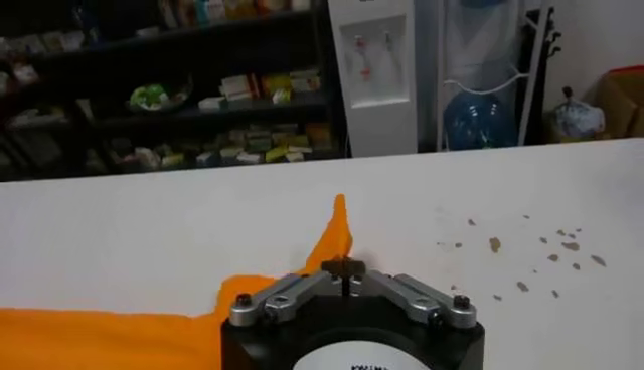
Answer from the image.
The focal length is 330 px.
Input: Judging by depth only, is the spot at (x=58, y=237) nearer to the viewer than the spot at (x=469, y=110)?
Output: Yes
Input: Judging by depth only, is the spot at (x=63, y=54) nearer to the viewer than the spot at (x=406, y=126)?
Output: No
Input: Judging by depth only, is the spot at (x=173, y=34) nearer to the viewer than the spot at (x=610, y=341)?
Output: No
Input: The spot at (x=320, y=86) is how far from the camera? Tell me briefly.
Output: Close to 1.60 meters.
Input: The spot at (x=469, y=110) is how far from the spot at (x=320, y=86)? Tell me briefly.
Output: Close to 0.69 meters.
